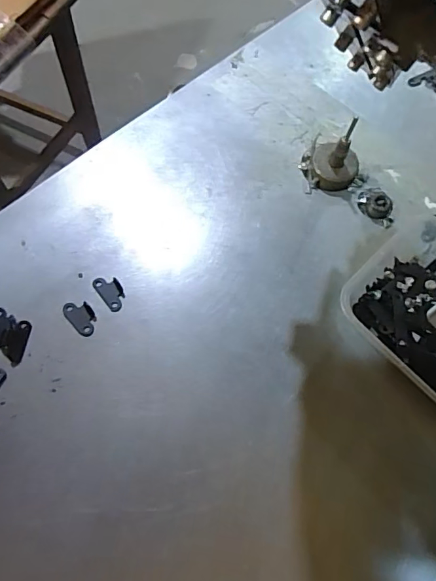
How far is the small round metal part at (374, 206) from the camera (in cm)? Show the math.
Endpoints: (357, 204), (393, 204)
Actual size ≈ 2.9 cm
Apparent size = 393 - 357 = 36 px
Focal length ≈ 440 px
Distance = focal length * actual size / apparent size = 440 * 2.9 / 36 = 35.4 cm
